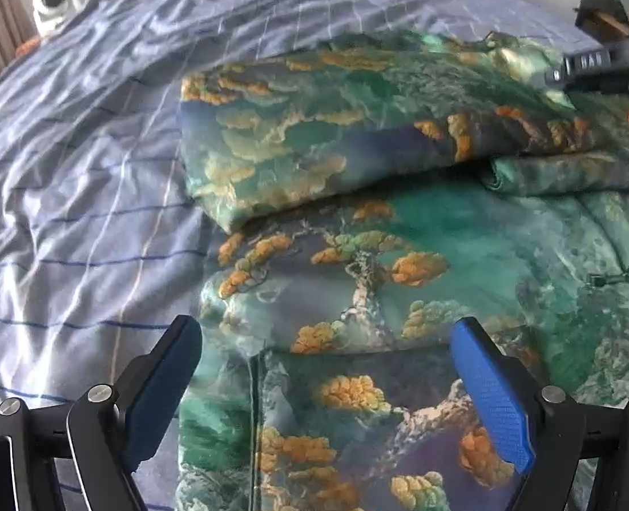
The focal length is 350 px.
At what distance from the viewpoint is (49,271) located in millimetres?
199

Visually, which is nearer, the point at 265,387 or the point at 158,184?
the point at 265,387

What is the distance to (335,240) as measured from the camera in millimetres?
193

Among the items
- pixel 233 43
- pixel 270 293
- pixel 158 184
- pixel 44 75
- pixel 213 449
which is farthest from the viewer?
pixel 44 75

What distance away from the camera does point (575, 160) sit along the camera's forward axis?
0.205 meters

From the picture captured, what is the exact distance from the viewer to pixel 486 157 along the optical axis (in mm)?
215

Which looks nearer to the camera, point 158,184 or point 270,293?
point 270,293

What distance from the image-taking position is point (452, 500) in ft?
0.353

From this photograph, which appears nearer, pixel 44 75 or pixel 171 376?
pixel 171 376

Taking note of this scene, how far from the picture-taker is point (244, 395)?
144 millimetres

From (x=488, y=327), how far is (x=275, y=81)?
0.709ft

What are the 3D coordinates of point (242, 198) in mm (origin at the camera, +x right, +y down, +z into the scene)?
(-43, -34, 206)

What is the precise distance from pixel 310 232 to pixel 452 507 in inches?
6.16

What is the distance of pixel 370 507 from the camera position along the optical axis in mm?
111

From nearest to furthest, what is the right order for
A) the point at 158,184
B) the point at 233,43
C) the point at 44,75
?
the point at 158,184
the point at 233,43
the point at 44,75

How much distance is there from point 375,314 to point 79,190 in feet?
0.857

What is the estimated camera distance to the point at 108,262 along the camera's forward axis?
0.209 meters

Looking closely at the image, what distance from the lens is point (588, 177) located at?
200 millimetres

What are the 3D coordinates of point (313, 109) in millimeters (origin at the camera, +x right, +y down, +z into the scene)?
(-1, -97, 222)

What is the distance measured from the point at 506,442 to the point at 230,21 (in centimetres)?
66.6

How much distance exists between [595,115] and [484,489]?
1.060 ft

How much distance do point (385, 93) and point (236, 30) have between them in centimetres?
33.5

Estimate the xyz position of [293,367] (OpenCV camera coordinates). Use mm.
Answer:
(-9, 50, 153)
